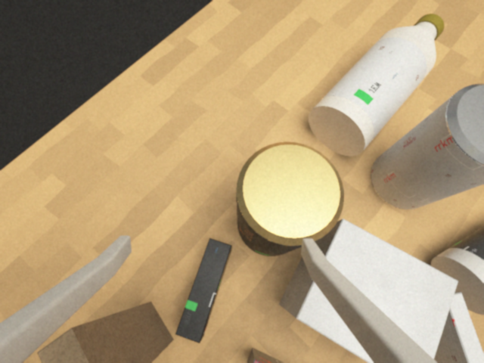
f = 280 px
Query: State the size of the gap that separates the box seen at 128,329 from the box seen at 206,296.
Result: 1.0 cm
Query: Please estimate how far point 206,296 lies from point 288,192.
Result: 12.7 cm
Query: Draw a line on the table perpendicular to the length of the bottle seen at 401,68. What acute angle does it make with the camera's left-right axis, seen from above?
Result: 40°
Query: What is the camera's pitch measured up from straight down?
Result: 18°
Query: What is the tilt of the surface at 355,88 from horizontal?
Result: 19°
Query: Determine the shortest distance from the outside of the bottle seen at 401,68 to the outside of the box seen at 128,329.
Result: 23.6 cm
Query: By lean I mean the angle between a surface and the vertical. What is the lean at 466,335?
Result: 90°
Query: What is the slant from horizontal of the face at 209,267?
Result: 0°
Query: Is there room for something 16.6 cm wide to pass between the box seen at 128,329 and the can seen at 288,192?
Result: No
